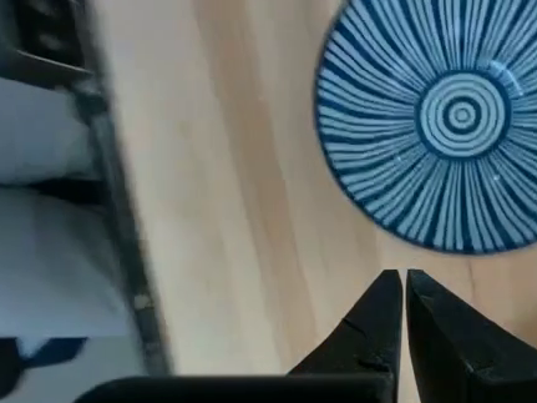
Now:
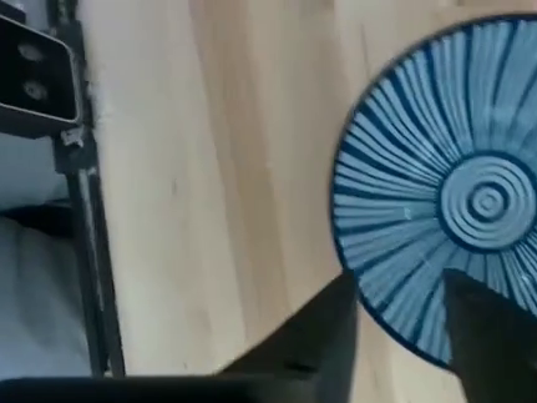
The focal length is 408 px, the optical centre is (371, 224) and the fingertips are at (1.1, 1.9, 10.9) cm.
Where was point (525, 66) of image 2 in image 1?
out of view
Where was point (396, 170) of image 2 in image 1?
[376, 90]
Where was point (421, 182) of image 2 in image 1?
[400, 101]
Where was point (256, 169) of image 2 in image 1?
[252, 101]
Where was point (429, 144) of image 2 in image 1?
[404, 63]
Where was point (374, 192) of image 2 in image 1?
[357, 111]
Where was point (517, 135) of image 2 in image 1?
[485, 50]
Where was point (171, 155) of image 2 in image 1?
[176, 97]
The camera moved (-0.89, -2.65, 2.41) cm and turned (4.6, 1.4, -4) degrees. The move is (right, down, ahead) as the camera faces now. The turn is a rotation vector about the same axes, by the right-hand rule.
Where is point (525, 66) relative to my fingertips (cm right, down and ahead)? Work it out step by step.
Match in image 1: out of view, so can't triangulate
Depth: about 14.3 cm
Right of the camera = (x - centre x) * depth / focal length = (525 - 371) * 14.3 / 408 = 5.4 cm
Down from the camera = (y - centre y) * depth / focal length = (66 - 224) * 14.3 / 408 = -5.5 cm
Offset = (right, down, depth) - fingertips = (5.4, -5.5, 14.3) - (1.1, 1.9, 10.9) = (4.3, -7.4, 3.4) cm
Would closing now pinch that exact spot? no
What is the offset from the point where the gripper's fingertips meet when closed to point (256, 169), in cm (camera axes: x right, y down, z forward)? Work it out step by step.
Match in image 1: (252, 101)
Lens distortion: small
Without the rotation = (252, 101) rotated by (-4.6, -1.4, 4) degrees = (251, 127)
Shift in y = 127 - 169 = -42 px
Pixels from centre = 127 - 224 = -97 px
Depth = (focal length * move down - pixels from centre * move ahead) / shift = (408 * (-2.65) - (-97) * 2.41) / (-42) = (-1081.2 - (-233.77)) / (-42) = -847.43 / (-42) = 20.2 cm
Right of the camera = (x - centre x) * depth / focal length = (256 - 371) * 20.2 / 408 = -5.7 cm
Down from the camera = (y - centre y) * depth / focal length = (169 - 224) * 20.2 / 408 = -2.7 cm
Offset = (right, down, depth) - fingertips = (-5.7, -2.7, 20.2) - (1.1, 1.9, 10.9) = (-6.8, -4.6, 9.3) cm
Would closing now pinch that exact spot? no
